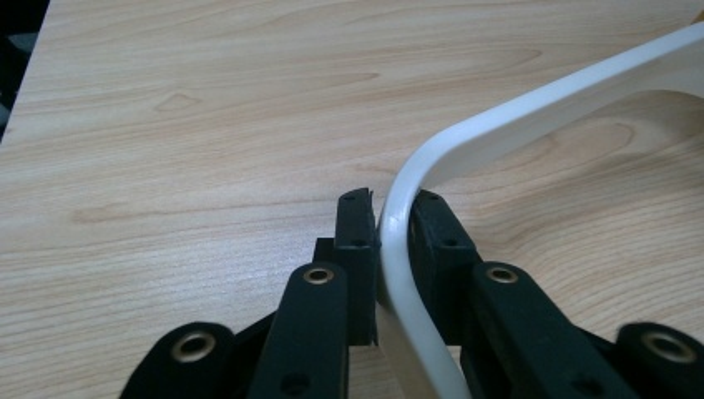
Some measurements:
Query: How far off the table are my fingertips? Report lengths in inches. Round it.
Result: 1in
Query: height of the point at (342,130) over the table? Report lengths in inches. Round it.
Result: 0in
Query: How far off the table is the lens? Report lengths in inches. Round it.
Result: 5in
